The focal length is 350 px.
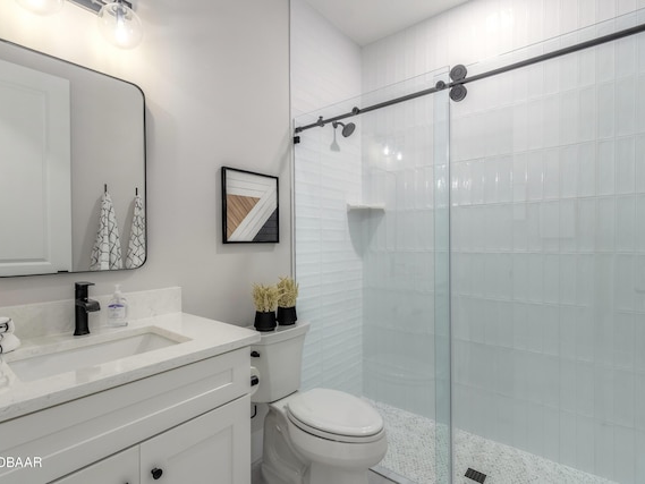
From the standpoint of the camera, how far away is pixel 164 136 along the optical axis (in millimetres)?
1498

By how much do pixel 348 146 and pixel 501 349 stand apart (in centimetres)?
149

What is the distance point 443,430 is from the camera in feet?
5.61

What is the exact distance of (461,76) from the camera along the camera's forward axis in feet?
5.42

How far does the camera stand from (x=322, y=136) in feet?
7.26

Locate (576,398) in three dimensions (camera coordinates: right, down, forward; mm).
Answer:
(1282, 791, 1788)

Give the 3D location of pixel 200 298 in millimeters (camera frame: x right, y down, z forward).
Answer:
(-582, 268, 1629)

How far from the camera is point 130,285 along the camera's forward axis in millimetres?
1378

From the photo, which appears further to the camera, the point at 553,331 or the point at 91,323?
the point at 553,331

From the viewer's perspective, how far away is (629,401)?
1.63m

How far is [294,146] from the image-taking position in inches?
84.4

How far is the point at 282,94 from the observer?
2.09 metres

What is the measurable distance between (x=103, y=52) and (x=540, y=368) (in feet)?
8.25

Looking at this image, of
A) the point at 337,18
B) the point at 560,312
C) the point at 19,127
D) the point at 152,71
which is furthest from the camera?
the point at 337,18

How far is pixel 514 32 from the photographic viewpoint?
209 centimetres

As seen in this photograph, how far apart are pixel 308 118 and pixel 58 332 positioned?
67.5 inches

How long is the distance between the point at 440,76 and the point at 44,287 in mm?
1900

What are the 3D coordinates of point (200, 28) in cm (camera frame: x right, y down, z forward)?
(-58, -101, 163)

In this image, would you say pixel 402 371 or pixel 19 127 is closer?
pixel 19 127

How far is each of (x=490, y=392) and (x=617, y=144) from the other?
1406 millimetres

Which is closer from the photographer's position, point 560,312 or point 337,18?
point 560,312

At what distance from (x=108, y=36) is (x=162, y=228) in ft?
2.46

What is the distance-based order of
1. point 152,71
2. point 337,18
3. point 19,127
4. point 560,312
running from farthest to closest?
point 337,18
point 560,312
point 152,71
point 19,127
